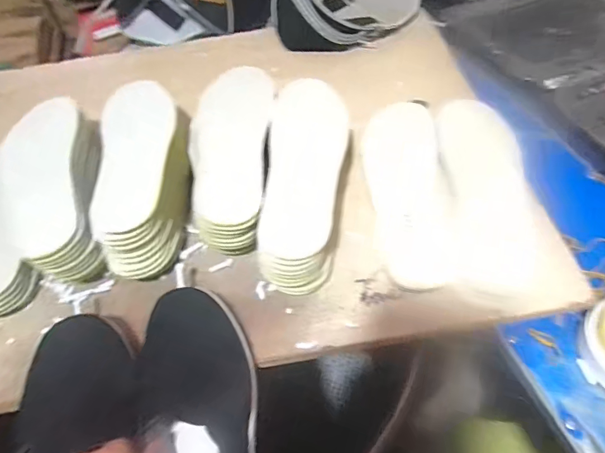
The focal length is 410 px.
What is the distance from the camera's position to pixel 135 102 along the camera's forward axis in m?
0.536

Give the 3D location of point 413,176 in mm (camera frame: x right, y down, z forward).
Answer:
(126, -56, 456)

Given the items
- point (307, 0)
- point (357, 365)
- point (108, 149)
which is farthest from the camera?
point (357, 365)

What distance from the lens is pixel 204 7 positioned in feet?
2.583

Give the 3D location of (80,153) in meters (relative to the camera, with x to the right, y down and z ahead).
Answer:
(-0.259, -0.085, 0.491)

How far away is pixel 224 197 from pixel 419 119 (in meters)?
0.268

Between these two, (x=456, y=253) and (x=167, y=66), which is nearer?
(x=456, y=253)

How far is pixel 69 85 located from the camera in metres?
0.668

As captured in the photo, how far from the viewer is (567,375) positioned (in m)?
0.384

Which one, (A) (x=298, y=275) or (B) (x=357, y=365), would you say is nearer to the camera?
(A) (x=298, y=275)

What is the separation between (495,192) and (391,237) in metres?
0.129

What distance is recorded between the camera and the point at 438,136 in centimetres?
48.5

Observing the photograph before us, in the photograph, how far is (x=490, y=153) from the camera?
1.528 feet

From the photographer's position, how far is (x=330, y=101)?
0.494 m

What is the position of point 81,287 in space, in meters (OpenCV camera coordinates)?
(-0.236, 0.066, 0.450)

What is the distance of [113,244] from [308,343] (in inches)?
8.14

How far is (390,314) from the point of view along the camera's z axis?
41.0 centimetres

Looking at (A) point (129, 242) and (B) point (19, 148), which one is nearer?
(A) point (129, 242)

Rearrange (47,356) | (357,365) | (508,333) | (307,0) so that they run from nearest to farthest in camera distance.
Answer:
1. (47,356)
2. (508,333)
3. (307,0)
4. (357,365)

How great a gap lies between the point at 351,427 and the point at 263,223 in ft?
2.261

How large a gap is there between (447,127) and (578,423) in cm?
33.7

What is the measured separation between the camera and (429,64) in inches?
26.73

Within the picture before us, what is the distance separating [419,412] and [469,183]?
0.654 metres
